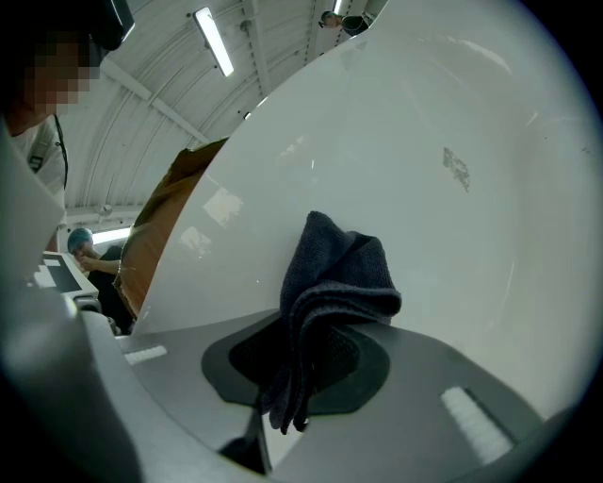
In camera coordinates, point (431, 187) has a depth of 13.2 cm.
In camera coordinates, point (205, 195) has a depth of 11.7 cm.
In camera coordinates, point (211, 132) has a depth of 230.6 cm.
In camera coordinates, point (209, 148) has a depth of 17.2 cm.
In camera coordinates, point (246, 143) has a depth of 11.9 cm.
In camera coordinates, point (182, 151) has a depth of 15.9 cm.
